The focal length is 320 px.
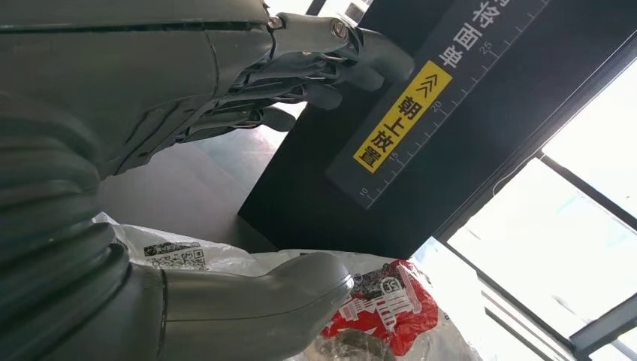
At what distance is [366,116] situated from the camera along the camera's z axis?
24.3 cm

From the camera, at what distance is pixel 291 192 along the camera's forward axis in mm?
279

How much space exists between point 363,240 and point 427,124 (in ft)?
0.34

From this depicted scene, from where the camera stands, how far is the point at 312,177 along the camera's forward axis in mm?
269

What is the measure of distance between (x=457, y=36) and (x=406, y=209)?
12.4cm

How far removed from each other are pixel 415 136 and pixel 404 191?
0.04m

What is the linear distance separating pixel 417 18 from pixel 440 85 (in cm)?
4.8

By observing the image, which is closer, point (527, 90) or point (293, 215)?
point (527, 90)

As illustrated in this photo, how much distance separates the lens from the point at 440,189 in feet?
0.77

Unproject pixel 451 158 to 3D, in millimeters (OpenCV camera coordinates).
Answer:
(92, -17, 228)

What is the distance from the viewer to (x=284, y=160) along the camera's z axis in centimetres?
27.7

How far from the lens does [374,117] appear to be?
24.1cm

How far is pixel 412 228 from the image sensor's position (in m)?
0.25

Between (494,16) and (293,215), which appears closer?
(494,16)

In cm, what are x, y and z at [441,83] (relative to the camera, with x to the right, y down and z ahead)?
(8.2, -6.8, 22.0)

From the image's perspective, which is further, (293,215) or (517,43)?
(293,215)

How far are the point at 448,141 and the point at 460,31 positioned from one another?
7.2 centimetres

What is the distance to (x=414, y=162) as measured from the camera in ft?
0.78

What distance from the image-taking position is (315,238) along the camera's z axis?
0.28 metres

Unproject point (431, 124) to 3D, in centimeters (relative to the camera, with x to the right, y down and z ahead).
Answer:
(7.8, -4.1, 22.8)

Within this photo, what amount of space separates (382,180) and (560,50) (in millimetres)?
136
